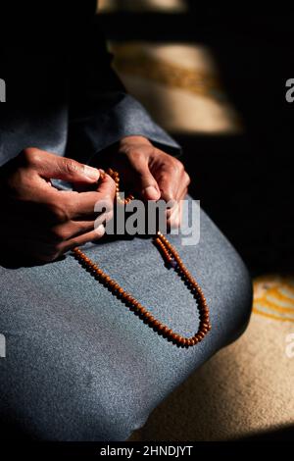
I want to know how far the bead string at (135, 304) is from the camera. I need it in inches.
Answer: Seen from the camera, the bead string at (135, 304) lies at a depth of 34.8 inches.
